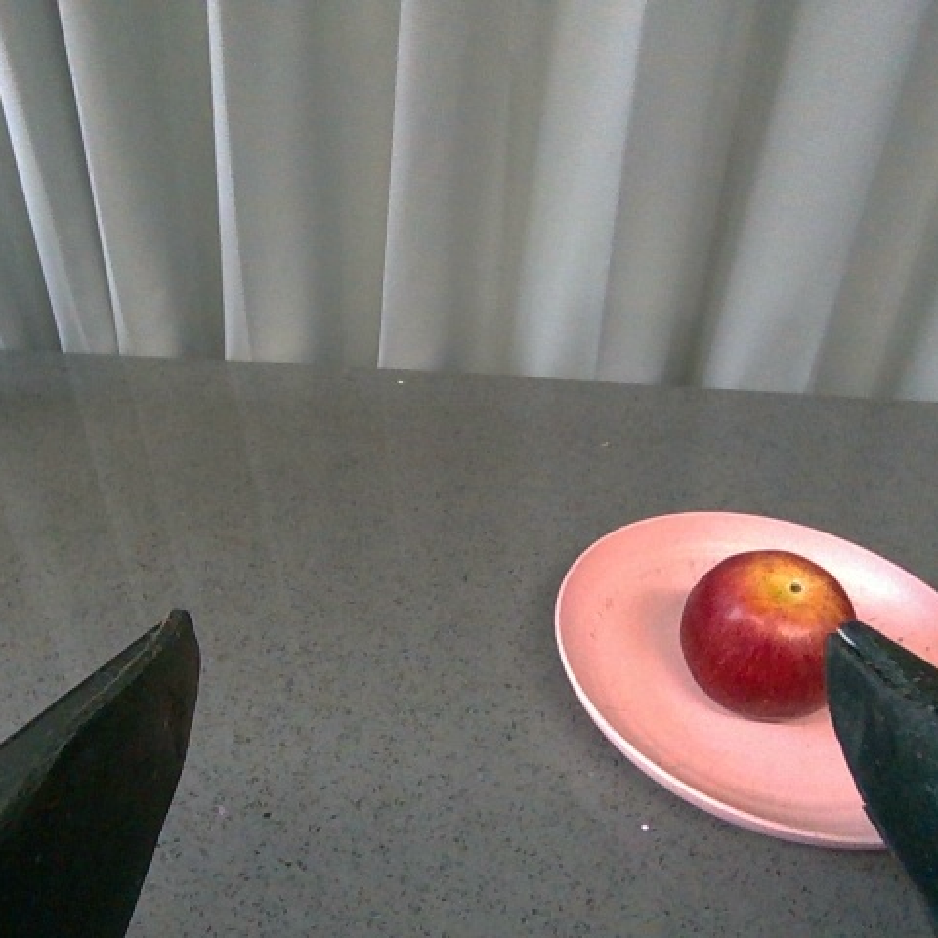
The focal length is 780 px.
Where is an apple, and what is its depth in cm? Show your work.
Location: (761, 610)
Edges: (735, 712), (789, 553)
Apparent size = √((789 − 735)² + (712 − 553)²) = 168 px
True size ≈ 8.0 cm
Depth = focal length × true size / apparent size = 780 × 8.0 / 168 = 37.1 cm
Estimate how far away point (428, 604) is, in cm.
46.4
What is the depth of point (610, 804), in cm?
34.9
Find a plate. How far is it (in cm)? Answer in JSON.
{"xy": [626, 702], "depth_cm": 39.5}
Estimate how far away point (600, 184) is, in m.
0.638
